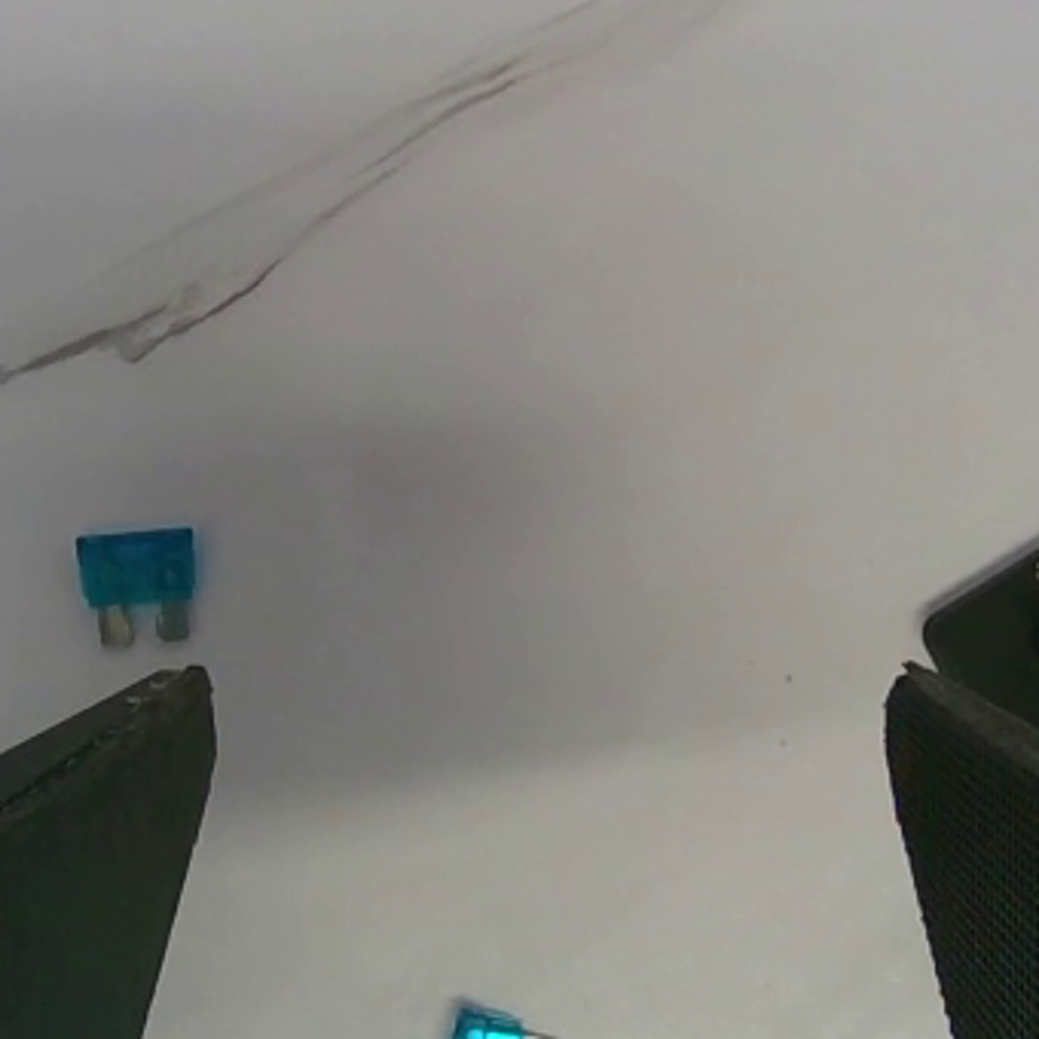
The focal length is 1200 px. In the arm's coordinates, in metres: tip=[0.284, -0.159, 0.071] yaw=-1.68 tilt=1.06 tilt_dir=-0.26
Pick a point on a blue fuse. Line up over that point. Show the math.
Blue fuse: at (129, 569)
Going straight down, the gripper lands at: (413, 703)
Offset right in the picture ≈ -0.049 m
Offset up in the picture ≈ 0.022 m
Picture right, in the arm's axes = (cos(yaw), sin(yaw)) = (cos(-1.68), sin(-1.68)) = (-0.109, -0.994)
Picture up, in the arm's axes = (-sin(yaw), cos(yaw)) = (0.994, -0.109)
Move = offset right × picture right + offset up × picture up = -0.049 × (-0.109, -0.994) + 0.022 × (0.994, -0.109) = (0.027, 0.046) m
New position = tip + move = (0.284, -0.159) + (0.027, 0.046) = (0.311, -0.113) m
Distance to move = √(0.027² + 0.046²) = 0.053 m
Lined up to begin with (within 0.02 m)? 0.053 ≥ 0.02, so no
